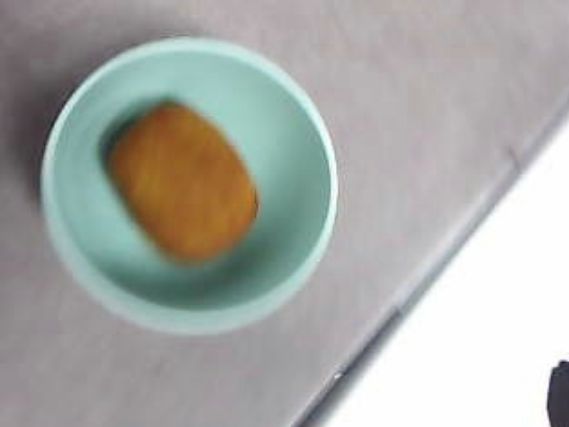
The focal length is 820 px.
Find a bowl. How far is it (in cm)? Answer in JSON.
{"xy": [251, 99], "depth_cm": 36.4}
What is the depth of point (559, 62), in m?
0.439
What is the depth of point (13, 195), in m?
0.376
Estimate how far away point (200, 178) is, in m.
0.350
